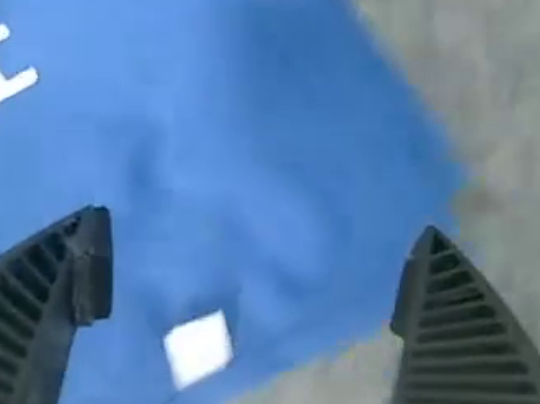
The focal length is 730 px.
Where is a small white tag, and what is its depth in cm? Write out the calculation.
Position in the image: (196, 346)
Endpoints: (169, 361), (230, 337)
Apparent size = √((230 − 169)² + (361 − 337)²) = 66 px
Real size ≈ 1.9 cm
Distance = focal length × real size ÷ apparent size = 730 × 1.9 ÷ 66 = 21.0 cm
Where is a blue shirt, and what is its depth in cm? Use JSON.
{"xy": [116, 13], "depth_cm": 20.2}
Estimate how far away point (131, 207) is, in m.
0.21
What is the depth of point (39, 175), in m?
0.20
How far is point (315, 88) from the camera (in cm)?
20.8
